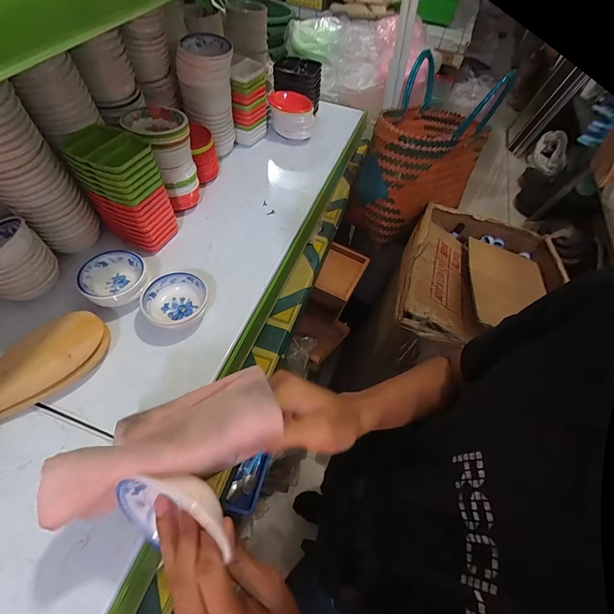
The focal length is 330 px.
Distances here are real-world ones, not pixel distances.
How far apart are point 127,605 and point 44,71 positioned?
64.5cm

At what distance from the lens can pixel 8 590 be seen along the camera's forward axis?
0.31m

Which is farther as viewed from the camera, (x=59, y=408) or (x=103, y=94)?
(x=103, y=94)

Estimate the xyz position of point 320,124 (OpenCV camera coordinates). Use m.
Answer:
(0.031, -0.419, 0.746)

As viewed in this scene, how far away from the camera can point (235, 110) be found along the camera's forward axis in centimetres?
64.8

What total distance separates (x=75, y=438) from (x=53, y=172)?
1.120 ft

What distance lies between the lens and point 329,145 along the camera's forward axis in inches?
28.89

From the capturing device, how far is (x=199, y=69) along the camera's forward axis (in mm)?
553

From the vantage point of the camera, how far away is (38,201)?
43.2 centimetres

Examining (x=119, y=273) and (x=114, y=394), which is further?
(x=119, y=273)

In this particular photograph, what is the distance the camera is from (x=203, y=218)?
23.21 inches

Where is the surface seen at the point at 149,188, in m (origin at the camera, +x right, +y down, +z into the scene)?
(-0.225, -0.169, 0.465)

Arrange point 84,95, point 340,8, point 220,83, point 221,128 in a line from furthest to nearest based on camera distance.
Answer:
point 340,8
point 221,128
point 220,83
point 84,95

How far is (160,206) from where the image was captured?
504 mm

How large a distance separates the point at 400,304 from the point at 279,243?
272 mm

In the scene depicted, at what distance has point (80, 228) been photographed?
1.621ft

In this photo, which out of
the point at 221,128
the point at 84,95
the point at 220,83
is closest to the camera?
the point at 84,95

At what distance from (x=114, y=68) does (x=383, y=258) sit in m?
0.85

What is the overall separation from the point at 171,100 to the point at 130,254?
0.32m

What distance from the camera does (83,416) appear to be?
393mm

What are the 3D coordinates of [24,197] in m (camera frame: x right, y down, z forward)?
(-0.366, -0.141, 0.422)

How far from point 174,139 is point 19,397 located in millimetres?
401
